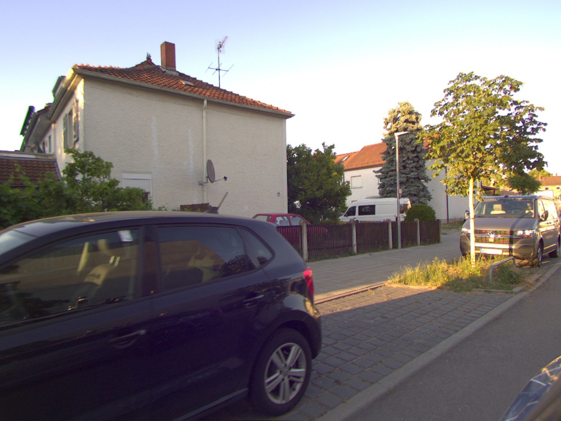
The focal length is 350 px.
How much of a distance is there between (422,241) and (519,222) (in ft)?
22.2

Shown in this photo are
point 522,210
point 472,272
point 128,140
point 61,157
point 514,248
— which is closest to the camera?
point 472,272

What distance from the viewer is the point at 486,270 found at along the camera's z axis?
26.7 ft

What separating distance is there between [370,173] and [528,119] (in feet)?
97.3

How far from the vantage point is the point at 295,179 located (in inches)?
659

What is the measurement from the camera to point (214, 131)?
13.5 metres

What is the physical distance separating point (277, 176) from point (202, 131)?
4.07 m

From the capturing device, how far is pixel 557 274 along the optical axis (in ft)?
27.9

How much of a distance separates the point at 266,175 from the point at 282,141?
181cm

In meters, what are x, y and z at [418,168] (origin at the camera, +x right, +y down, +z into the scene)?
(10.93, -3.23, 28.33)

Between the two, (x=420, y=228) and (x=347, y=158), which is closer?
(x=420, y=228)

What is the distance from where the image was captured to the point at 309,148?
57.6 feet

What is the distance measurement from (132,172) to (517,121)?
1073cm

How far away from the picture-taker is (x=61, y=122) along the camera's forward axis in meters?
13.6

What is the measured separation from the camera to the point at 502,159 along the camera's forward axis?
7510mm

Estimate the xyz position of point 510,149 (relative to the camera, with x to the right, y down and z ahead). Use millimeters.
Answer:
(4772, -1216, 7492)

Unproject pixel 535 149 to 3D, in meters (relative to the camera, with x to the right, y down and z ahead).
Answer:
(5.87, -1.36, 8.35)

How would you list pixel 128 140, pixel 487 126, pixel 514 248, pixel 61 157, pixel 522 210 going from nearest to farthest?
pixel 487 126, pixel 514 248, pixel 522 210, pixel 128 140, pixel 61 157

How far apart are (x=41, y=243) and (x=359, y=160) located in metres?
39.0

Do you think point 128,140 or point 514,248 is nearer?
point 514,248

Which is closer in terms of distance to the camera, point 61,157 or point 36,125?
point 61,157

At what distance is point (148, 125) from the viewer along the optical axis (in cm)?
1183

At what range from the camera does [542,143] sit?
7.24 metres
